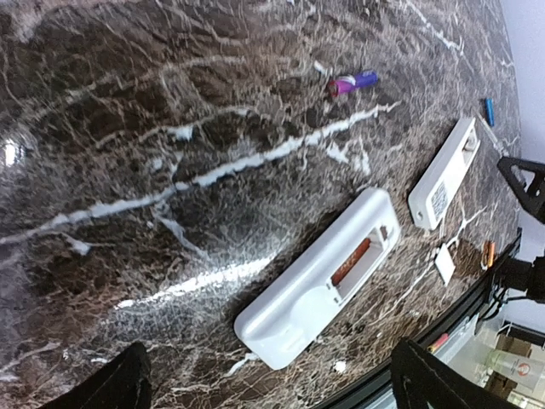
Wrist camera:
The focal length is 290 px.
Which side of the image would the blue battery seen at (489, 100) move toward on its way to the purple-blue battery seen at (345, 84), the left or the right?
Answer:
left
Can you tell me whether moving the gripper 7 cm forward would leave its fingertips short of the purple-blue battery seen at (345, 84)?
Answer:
yes
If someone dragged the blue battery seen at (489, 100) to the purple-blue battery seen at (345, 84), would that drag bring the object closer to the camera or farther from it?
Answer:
closer
